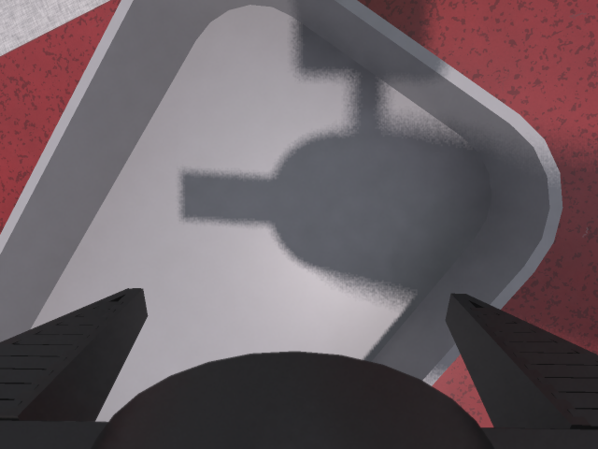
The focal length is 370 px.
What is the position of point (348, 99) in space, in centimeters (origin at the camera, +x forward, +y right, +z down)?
(19.0, 2.6, -6.5)

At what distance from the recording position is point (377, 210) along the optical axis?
19.6cm

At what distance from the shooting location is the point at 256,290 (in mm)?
212

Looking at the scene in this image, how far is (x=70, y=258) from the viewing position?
224mm

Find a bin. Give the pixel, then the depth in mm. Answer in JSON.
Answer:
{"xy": [277, 191], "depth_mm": 202}

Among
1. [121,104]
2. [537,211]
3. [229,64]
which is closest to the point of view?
[537,211]

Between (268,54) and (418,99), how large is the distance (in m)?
0.08

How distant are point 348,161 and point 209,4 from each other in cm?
10.3

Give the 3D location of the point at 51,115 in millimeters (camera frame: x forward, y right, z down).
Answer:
(216, -146, -64)

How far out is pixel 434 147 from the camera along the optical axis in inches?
7.39

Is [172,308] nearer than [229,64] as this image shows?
No

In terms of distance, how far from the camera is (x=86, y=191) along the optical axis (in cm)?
19.5

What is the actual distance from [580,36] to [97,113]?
22.9 centimetres

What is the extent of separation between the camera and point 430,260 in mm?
197

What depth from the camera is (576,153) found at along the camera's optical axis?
182 mm

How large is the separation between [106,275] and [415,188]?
0.19m

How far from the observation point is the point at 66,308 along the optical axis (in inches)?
9.07

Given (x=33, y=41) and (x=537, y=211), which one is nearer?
(x=537, y=211)
